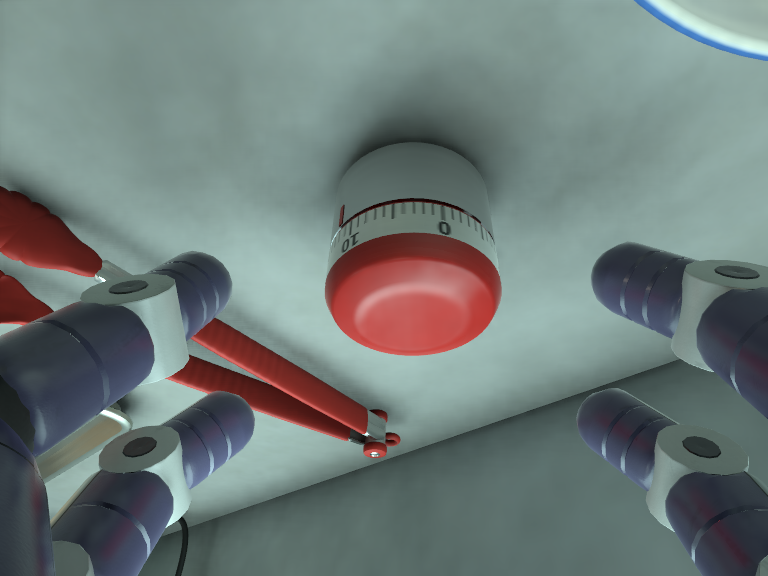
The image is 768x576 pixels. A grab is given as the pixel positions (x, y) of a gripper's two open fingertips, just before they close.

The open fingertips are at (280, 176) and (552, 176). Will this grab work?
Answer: No

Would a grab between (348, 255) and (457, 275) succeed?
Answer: No

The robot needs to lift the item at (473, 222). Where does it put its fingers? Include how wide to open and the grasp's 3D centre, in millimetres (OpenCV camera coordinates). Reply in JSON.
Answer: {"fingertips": [[300, 250], [526, 246]], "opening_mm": 83, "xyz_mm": [10, -15, 194]}

